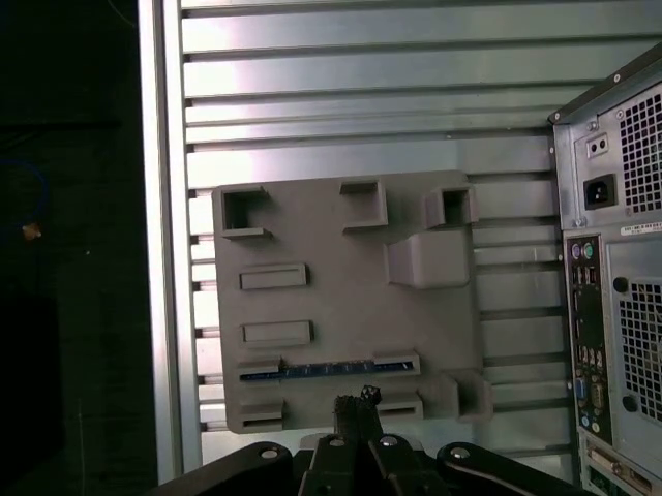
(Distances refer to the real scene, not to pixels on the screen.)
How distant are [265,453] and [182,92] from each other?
332 millimetres

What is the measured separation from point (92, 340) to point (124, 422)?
0.246 m

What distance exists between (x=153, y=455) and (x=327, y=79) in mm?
1168

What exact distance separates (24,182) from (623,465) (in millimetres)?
1446

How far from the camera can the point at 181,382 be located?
13.64 inches

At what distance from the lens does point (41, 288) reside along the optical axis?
1.155 m

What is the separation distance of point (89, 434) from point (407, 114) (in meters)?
1.242

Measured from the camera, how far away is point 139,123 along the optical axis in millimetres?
1176

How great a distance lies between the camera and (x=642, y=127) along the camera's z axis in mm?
274

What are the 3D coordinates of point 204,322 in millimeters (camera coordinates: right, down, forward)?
(-106, 59, 348)

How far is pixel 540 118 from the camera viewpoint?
1.175 feet

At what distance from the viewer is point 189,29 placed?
357mm

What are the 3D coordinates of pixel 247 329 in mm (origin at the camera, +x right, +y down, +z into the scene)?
(-66, 61, 332)

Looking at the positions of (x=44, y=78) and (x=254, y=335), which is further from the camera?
(x=44, y=78)

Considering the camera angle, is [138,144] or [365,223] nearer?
[365,223]

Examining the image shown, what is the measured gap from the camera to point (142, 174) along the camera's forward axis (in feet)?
3.747

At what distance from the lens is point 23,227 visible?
1.163m

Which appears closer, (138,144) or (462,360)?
(462,360)

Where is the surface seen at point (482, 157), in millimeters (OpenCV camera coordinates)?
(133, -84, 356)

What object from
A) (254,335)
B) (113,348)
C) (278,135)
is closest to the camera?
(254,335)

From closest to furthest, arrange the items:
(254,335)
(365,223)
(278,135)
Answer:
(365,223), (254,335), (278,135)

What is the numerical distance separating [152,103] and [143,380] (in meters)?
1.000

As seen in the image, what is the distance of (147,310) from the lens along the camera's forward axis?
1.152m
